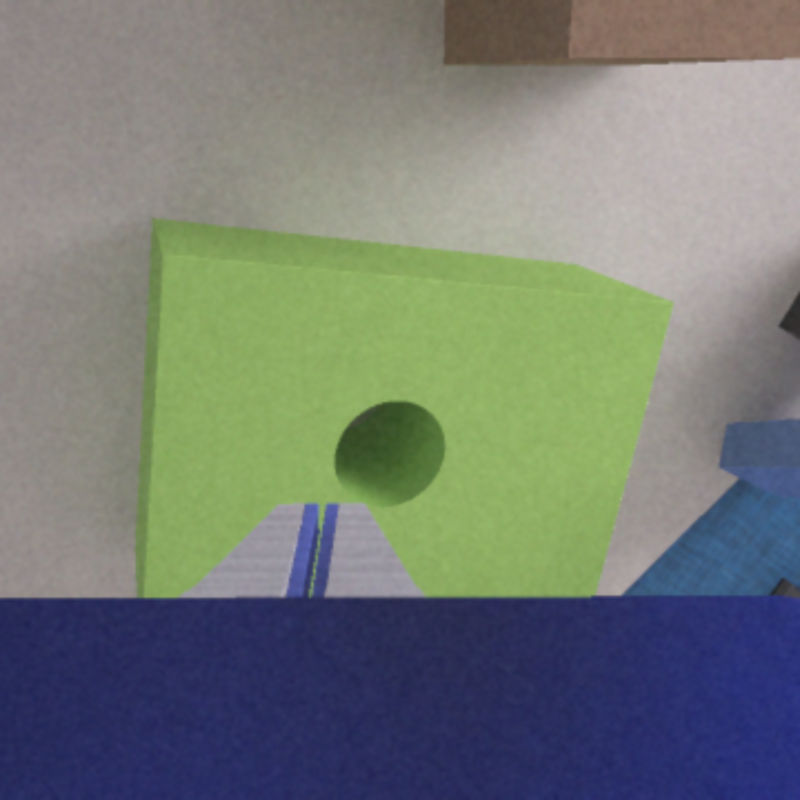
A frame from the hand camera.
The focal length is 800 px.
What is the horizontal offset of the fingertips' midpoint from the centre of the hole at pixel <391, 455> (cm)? 8.1
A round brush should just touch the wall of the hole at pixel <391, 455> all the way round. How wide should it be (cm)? 4.1
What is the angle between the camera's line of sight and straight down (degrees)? 28
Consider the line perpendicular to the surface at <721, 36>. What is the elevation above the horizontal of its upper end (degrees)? 90
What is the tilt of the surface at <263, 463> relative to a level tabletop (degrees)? 0
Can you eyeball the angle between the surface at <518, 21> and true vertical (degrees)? 0
